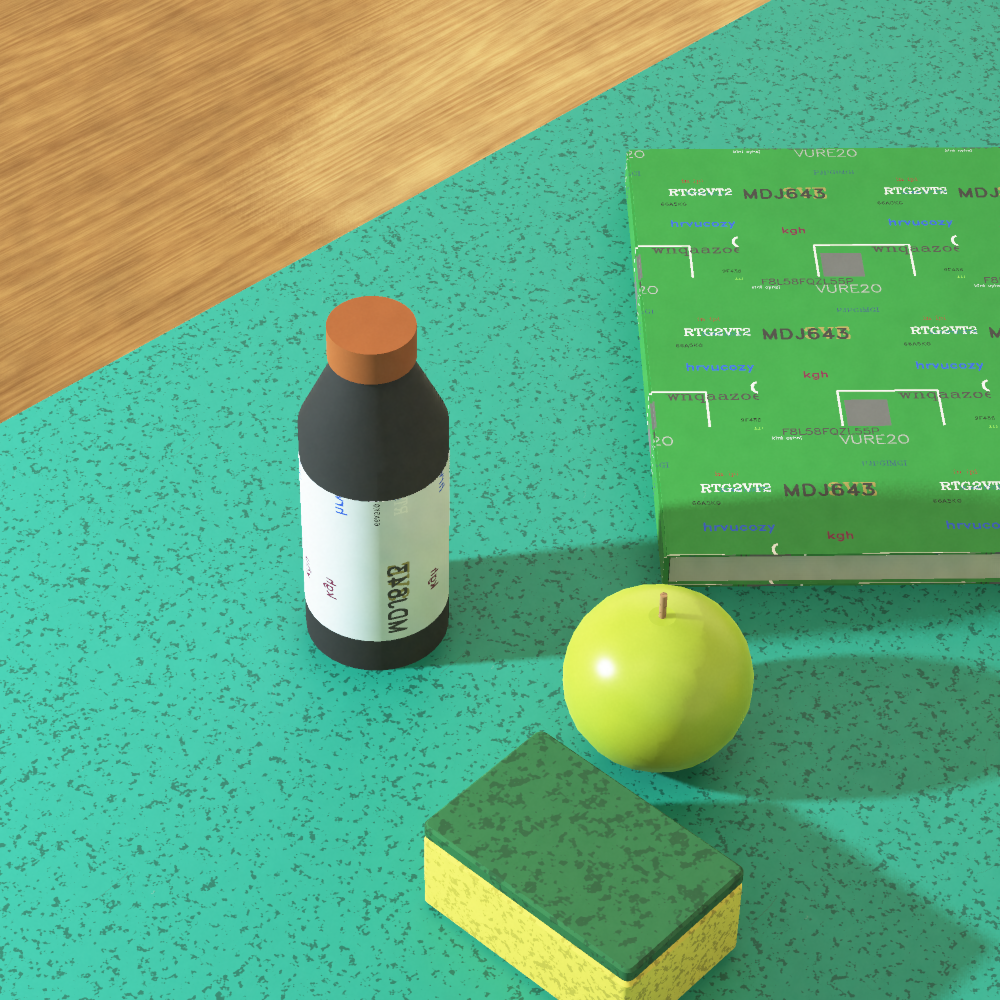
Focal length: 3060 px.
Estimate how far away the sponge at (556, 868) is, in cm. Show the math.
Real size: about 9.8 cm
Endpoints: (454, 798), (706, 971)
Size in the image = sqrt((706 - 454)^2 + (971 - 798)^2) = 306 px
Distance = focal length * real size / size in the image = 3060 * 9.8 / 306 = 98.0 cm
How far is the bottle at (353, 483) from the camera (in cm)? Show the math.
Real size: about 5.0 cm
Endpoints: (300, 483), (448, 483)
Size in the image = 448 - 300 = 148 px
Distance = focal length * real size / size in the image = 3060 * 5.0 / 148 = 103.4 cm
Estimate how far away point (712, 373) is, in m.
1.178
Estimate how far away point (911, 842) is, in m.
1.030
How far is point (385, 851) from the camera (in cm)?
102.4
